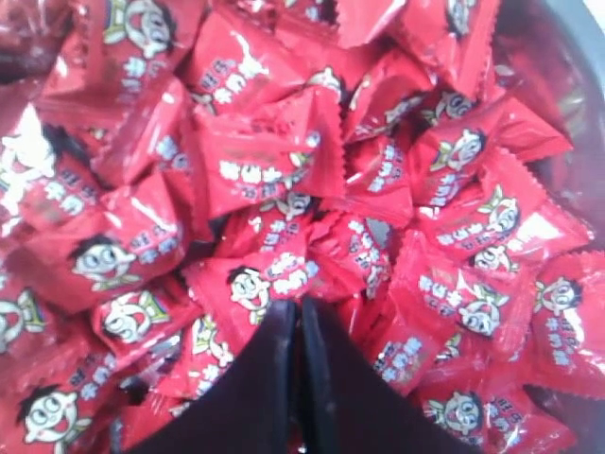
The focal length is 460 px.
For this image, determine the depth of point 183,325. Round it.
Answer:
13 centimetres
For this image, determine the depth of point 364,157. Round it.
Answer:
12 centimetres
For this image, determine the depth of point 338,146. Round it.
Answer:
12 centimetres
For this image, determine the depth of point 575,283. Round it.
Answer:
15 centimetres
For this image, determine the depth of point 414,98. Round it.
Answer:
11 centimetres
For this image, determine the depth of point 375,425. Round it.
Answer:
7 centimetres
